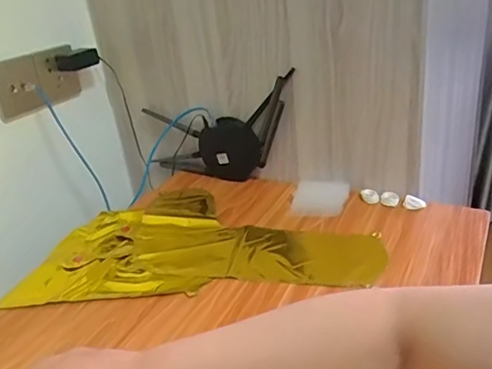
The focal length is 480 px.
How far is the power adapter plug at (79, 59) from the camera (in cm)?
86.9
